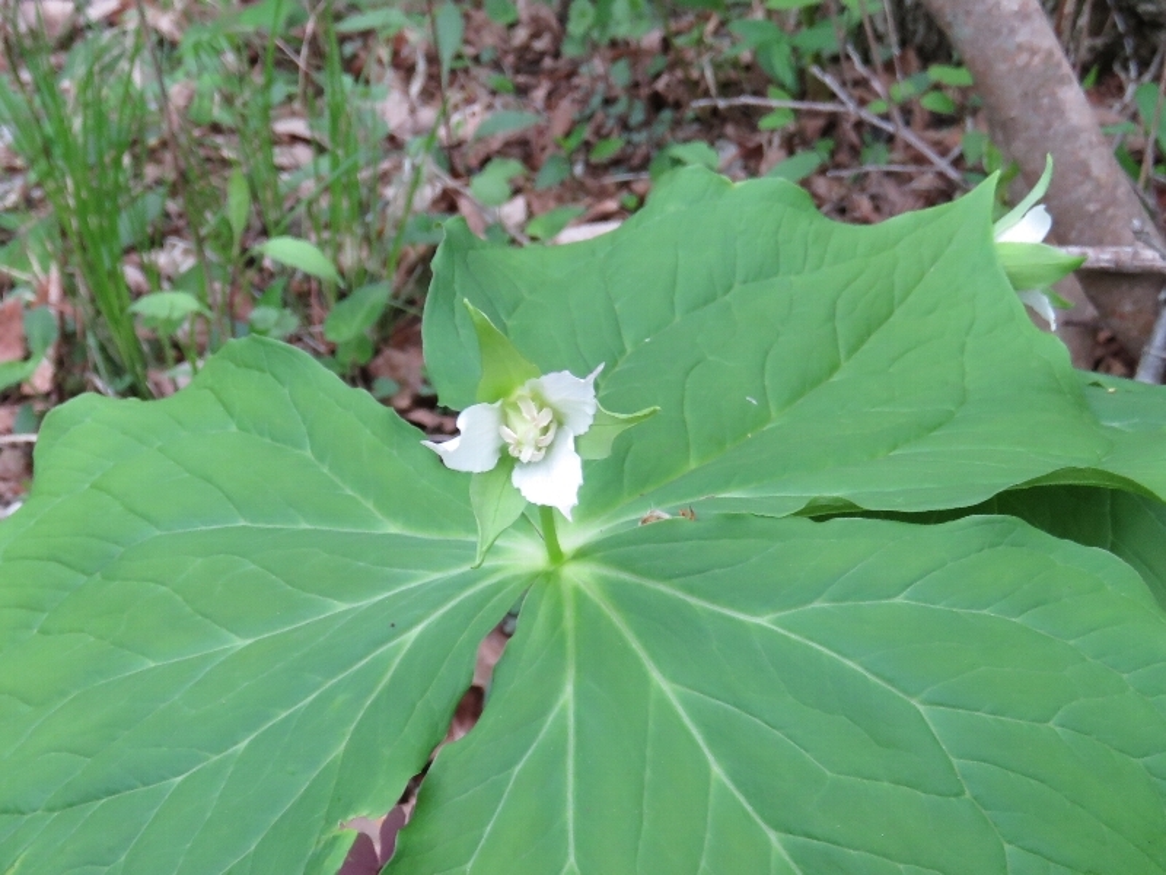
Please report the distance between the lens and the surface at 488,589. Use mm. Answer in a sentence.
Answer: From where the picture was taken, the surface at 488,589 is about 359 mm away.
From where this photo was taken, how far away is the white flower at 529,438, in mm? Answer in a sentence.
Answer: The camera is separated from the white flower at 529,438 by 317 mm.
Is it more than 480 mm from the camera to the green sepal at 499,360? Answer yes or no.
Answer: No.
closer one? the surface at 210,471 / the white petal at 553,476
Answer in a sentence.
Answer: For the surface at 210,471 versus the white petal at 553,476, closer to the camera is the white petal at 553,476.
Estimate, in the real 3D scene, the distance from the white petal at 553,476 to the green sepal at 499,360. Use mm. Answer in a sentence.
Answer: The vector from the white petal at 553,476 to the green sepal at 499,360 has a length of 31 mm.
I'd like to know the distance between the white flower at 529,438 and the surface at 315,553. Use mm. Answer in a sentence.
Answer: The white flower at 529,438 and the surface at 315,553 sit about 87 mm from each other.
